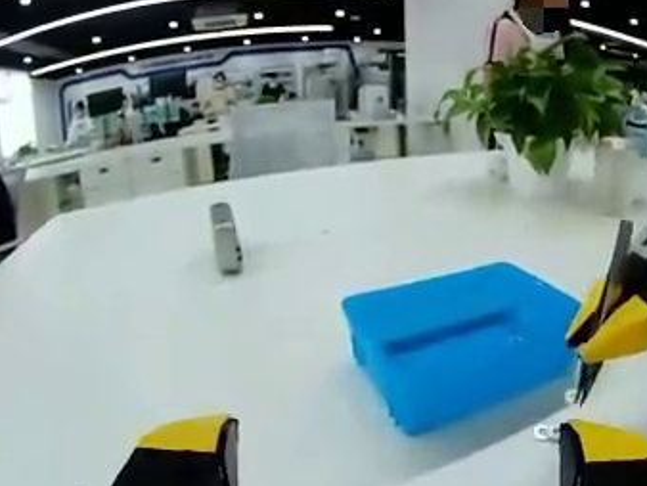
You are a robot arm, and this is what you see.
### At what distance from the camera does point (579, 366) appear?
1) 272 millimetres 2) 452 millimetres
1)

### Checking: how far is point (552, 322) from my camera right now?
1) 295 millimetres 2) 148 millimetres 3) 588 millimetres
1)

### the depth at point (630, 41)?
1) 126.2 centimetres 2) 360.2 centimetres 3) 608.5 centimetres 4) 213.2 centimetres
2)

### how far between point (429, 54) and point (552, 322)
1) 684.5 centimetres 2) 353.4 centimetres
2)

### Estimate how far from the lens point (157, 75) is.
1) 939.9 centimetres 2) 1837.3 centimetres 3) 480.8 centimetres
3)

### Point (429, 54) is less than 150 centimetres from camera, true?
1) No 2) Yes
1)

